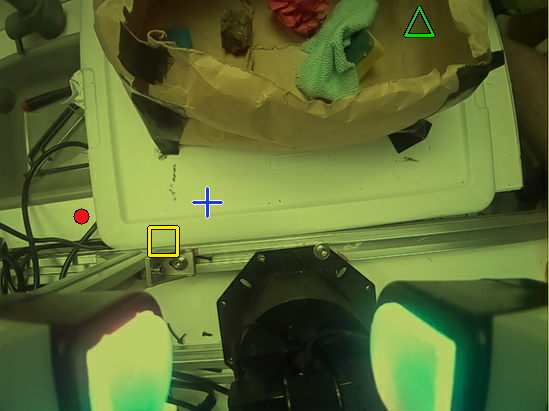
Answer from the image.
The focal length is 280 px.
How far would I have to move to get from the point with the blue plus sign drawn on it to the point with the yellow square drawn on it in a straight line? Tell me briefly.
Best guess: 2.5 inches.

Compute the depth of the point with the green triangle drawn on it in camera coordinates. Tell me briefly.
Close to 10.4 inches.

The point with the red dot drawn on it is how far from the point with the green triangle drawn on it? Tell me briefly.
Close to 17.1 inches.

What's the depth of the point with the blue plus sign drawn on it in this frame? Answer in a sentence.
Its depth is about 11.7 inches.

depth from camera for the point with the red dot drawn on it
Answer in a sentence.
I'd say 13.3 inches.

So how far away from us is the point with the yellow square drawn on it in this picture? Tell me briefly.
Maybe 11.9 inches.

